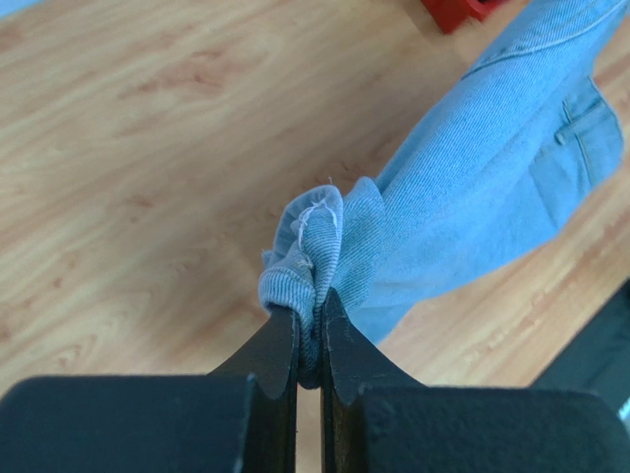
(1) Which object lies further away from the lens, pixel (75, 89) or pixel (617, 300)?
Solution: pixel (617, 300)
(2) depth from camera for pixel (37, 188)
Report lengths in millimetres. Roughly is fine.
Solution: 431 millimeters
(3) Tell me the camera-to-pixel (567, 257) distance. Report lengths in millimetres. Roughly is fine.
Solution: 600 millimeters
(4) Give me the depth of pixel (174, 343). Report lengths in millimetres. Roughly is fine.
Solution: 444 millimeters
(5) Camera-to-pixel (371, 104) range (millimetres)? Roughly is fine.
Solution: 552 millimeters
